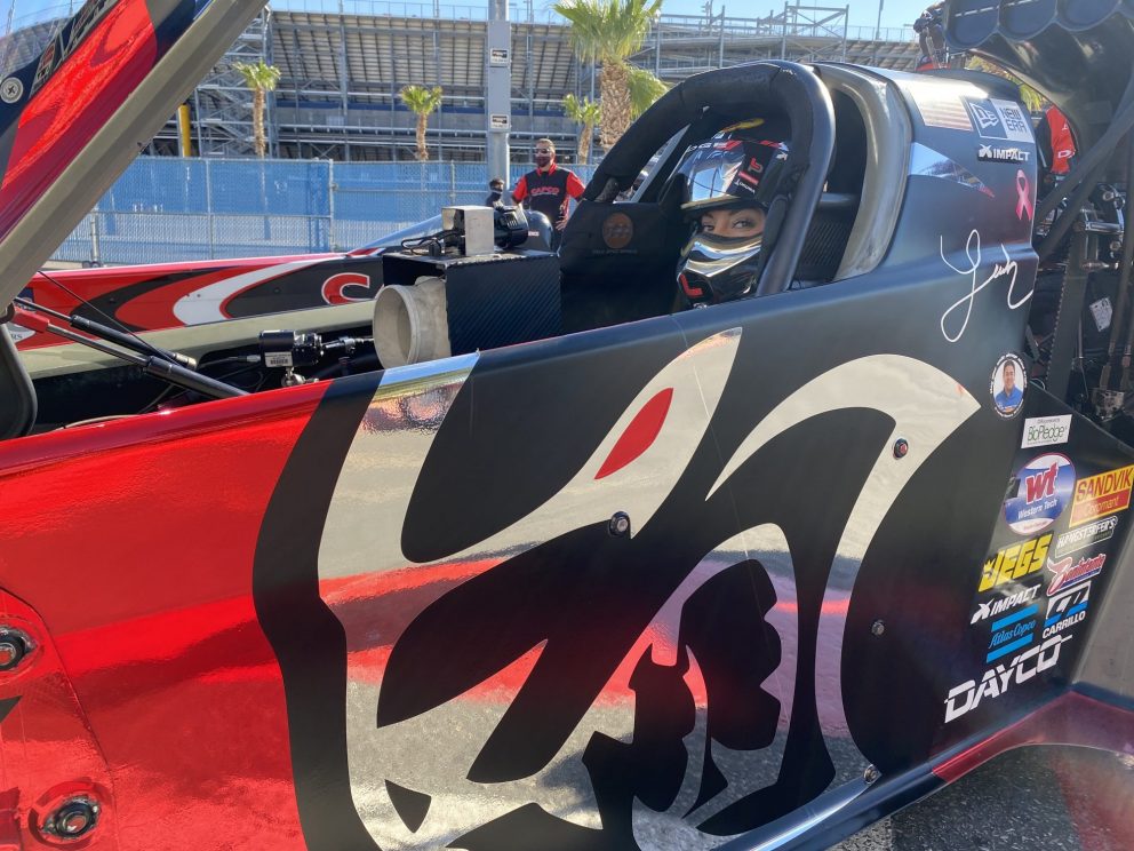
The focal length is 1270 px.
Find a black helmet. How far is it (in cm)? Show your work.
Position in the image: (727, 208)
Endpoints: (707, 302), (748, 121)
Span in pixels = sqrt((748 - 707)**2 + (302 - 121)**2) = 186 px
Physical span ~ 31.0 cm
Depth = focal length * physical span / span in pixels = 1270 * 31.0 / 186 = 211.7 cm
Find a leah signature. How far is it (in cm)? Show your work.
Position in the image: (977, 286)
Endpoints: (950, 342), (1001, 243)
Span in pixels = sqrt((1001 - 950)**2 + (342 - 243)**2) = 111 px
Physical span ~ 15.6 cm
Depth = focal length * physical span / span in pixels = 1270 * 15.6 / 111 = 178.5 cm
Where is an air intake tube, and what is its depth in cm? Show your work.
Position in the image: (412, 323)
Endpoints: (397, 365), (426, 278)
Span in pixels = sqrt((426 - 397)**2 + (365 - 278)**2) = 92 px
Physical span ~ 13.1 cm
Depth = focal length * physical span / span in pixels = 1270 * 13.1 / 92 = 180.8 cm
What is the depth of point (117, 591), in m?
1.29
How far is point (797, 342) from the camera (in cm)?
159.3
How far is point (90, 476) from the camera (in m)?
1.28
